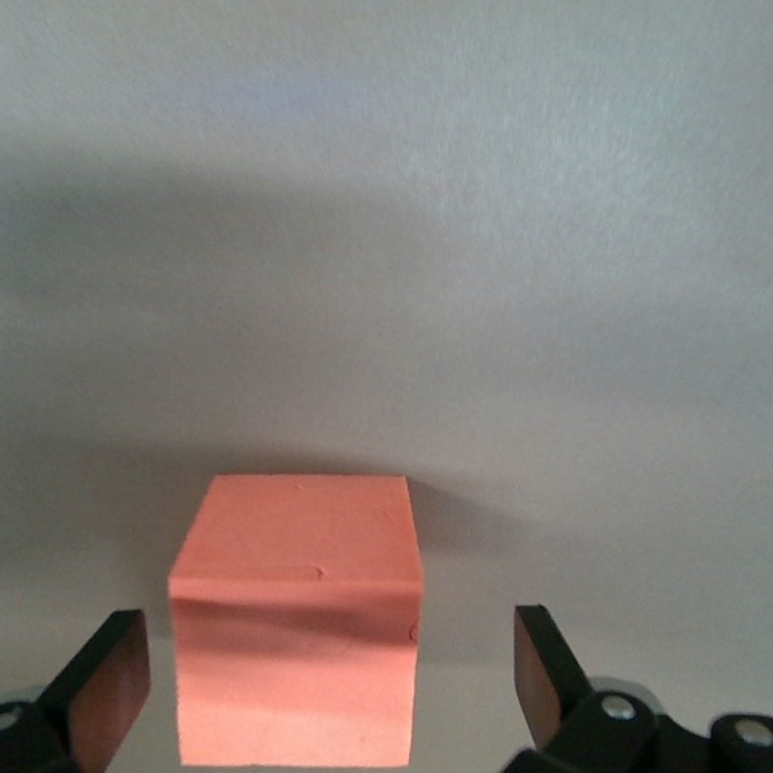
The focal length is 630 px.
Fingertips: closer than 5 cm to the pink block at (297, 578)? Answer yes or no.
yes
